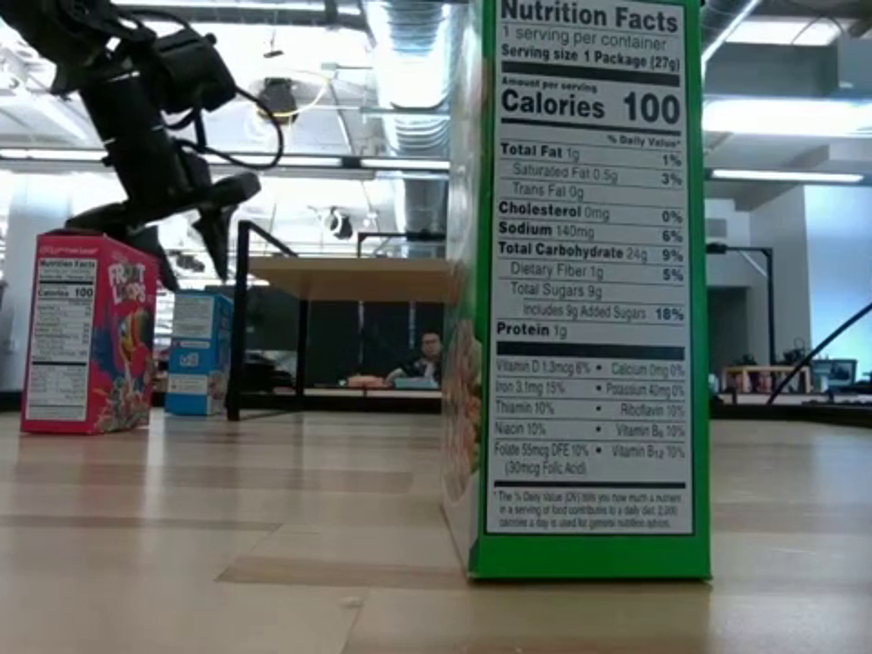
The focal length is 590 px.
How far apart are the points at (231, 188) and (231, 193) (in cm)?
0.5
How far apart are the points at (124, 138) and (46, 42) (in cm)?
9.7
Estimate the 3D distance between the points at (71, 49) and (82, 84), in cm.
3.5
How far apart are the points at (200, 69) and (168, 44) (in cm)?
3.8
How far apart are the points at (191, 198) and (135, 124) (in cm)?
7.9
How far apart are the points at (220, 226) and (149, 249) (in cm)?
7.2
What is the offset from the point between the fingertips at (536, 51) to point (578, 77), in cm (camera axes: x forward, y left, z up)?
1.2, -3.1, -1.2
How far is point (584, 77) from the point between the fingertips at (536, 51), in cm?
3.9
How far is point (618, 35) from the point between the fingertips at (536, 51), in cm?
6.6
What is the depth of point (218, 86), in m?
0.583
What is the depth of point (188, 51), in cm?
56.9
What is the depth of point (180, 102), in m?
0.561
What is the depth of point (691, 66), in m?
0.417
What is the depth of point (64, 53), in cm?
51.3
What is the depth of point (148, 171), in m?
0.540
